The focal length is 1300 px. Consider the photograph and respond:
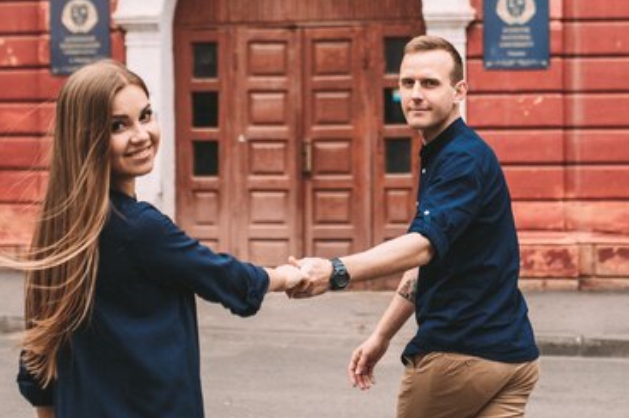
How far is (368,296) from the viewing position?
13.4 m

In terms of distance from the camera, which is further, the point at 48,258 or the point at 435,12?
the point at 435,12

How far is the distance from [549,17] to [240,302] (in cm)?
1054

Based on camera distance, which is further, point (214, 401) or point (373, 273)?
point (214, 401)

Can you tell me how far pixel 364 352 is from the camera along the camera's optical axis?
4.36 m

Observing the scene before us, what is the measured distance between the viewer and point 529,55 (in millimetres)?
13148

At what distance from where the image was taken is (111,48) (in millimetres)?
13908

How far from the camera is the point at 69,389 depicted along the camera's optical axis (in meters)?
3.19

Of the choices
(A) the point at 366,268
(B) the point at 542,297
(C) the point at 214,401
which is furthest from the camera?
(B) the point at 542,297

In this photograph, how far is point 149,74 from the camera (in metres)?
13.8

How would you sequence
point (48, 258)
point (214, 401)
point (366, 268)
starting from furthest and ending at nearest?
point (214, 401) > point (366, 268) > point (48, 258)

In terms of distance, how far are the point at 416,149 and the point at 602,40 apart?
2.25 meters

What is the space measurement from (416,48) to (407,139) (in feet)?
32.1

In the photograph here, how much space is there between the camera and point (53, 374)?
324 cm

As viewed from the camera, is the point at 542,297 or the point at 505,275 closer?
the point at 505,275

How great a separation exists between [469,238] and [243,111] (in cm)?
1019

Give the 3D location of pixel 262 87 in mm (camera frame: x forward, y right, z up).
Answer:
(14019, -564, 1313)

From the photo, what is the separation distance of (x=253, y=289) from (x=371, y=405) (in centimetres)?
523

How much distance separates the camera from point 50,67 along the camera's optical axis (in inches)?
554

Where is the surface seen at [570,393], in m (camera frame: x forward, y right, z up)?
(8.78, 1.71, -1.24)

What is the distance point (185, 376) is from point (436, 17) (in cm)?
1040

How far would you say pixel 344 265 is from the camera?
376 centimetres

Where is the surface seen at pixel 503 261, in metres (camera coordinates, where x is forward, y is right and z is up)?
(4.05, 0.59, -0.16)
